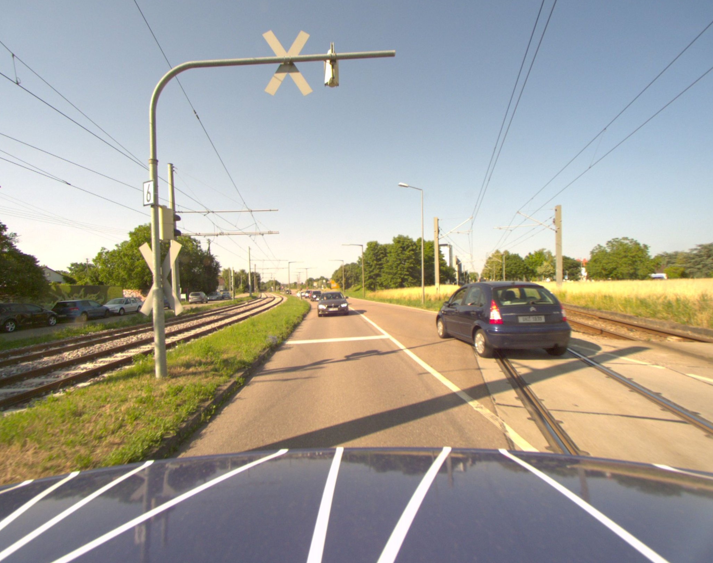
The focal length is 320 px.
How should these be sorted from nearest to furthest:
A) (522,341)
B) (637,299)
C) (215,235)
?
(522,341)
(637,299)
(215,235)

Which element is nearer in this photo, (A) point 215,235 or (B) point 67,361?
(B) point 67,361

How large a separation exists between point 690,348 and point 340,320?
12.4 meters

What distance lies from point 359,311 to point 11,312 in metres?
19.0

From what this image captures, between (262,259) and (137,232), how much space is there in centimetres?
2120

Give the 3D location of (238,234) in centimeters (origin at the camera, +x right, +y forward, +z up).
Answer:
(-876, 2317, 349)

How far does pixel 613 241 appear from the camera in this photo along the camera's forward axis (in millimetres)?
82888

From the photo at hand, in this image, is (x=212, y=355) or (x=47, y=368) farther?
(x=47, y=368)

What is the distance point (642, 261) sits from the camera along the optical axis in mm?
74513

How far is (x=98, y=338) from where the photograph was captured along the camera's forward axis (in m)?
12.7

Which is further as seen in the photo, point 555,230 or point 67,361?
point 555,230

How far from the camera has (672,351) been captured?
24.3 ft

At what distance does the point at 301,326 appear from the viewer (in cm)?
1451

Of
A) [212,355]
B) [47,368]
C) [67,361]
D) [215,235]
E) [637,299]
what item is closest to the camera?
[212,355]

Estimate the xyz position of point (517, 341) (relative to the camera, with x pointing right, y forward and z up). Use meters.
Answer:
(2.48, 5.04, -0.93)

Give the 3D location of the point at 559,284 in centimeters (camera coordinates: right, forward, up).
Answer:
(1553, 2522, -24)

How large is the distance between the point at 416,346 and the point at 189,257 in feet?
181

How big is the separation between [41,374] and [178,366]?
3.47 m

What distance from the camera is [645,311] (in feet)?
39.9

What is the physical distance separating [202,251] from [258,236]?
142 feet

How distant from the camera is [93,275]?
195 feet

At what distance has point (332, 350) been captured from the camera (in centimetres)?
866

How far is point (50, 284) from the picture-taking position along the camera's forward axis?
2101 cm
